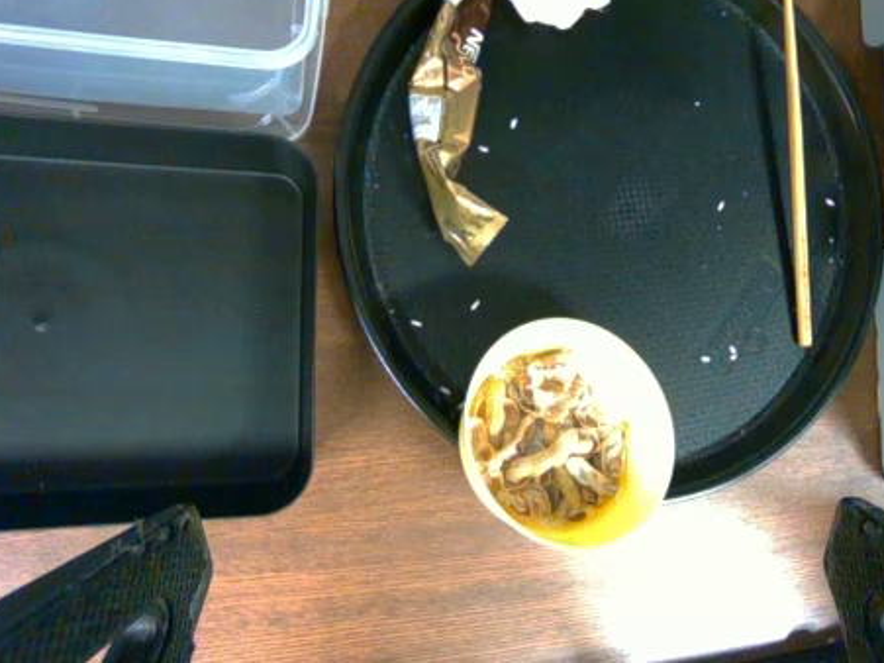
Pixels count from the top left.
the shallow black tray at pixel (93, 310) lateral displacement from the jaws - 22 cm left
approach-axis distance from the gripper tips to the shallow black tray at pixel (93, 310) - 22 cm
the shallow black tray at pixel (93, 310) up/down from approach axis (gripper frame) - 7 cm down
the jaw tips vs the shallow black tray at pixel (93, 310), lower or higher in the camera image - lower
